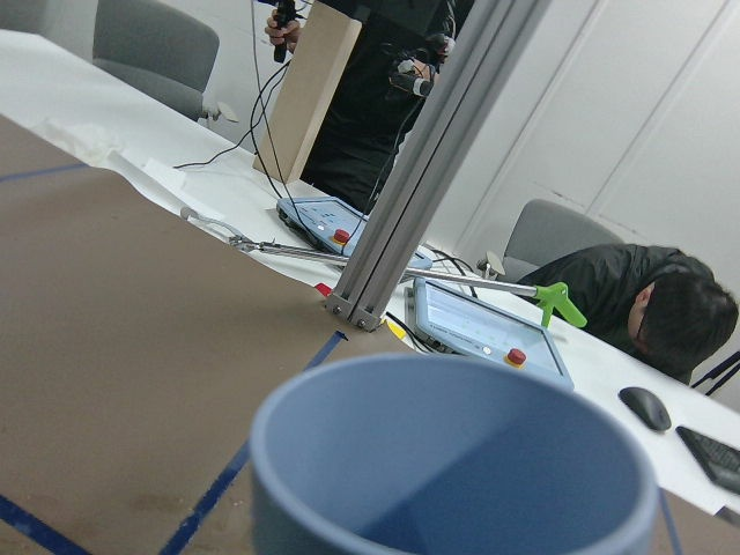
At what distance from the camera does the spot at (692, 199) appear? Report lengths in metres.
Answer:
2.243 metres or so.
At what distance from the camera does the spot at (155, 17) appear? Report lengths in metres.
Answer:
1.935 metres or so.
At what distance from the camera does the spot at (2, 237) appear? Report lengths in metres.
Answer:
0.498 metres or so.
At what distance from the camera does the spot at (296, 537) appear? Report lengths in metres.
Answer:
0.129 metres or so.
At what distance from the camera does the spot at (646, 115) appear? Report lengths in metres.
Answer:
2.197 metres or so.
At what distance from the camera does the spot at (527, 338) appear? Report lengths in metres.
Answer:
1.025 metres or so.
